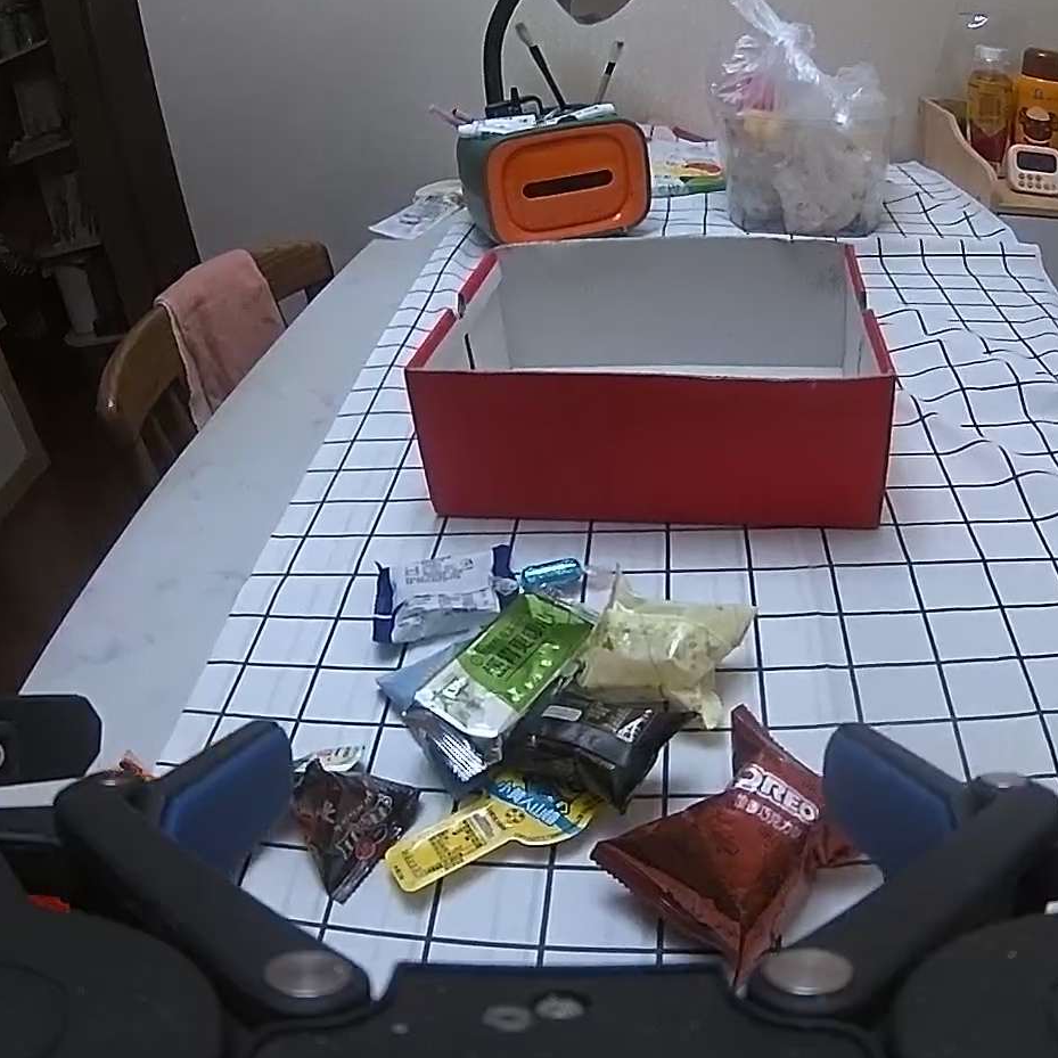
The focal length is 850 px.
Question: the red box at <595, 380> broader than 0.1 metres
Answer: Yes

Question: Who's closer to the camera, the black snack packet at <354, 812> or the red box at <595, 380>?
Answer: black snack packet

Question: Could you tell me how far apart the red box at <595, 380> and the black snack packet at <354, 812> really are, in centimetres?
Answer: 25.3

